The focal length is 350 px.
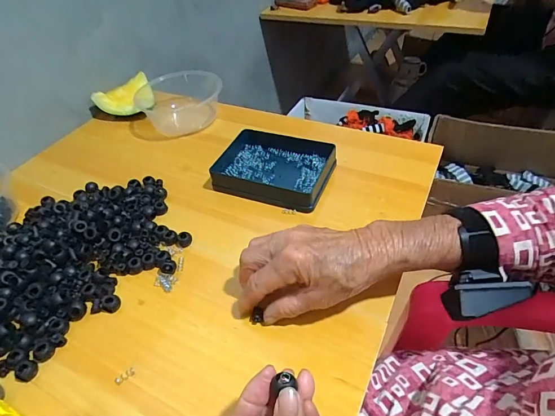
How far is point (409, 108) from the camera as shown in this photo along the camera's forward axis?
101.3cm

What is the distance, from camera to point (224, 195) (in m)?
0.47

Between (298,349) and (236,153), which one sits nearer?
(298,349)

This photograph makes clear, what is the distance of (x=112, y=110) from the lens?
0.63 meters

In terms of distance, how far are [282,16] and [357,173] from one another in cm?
75.7

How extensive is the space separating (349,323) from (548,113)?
3.098ft

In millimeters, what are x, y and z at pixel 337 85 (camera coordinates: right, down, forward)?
(246, -502, 1434)

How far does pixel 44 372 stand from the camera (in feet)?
1.06

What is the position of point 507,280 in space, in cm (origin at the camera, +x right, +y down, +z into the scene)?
(20.8, 6.6, 31.7)

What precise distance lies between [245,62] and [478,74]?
64.0 centimetres

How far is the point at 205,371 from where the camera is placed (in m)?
0.31

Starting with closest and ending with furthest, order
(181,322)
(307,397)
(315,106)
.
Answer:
(307,397), (181,322), (315,106)

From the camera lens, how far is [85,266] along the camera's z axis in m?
0.39

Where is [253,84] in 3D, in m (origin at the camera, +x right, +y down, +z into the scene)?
(-0.077, -0.394, 1.120)

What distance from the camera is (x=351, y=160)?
500 mm

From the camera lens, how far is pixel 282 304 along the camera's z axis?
1.046 feet

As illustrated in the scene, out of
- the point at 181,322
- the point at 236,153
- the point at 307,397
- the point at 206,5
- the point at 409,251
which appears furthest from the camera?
the point at 206,5

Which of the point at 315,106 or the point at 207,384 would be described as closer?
the point at 207,384

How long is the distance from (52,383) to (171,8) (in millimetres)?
716

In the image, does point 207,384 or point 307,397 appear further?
point 207,384

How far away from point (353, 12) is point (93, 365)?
40.75 inches

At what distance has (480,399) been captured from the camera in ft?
0.87

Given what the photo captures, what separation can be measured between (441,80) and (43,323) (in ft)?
3.33
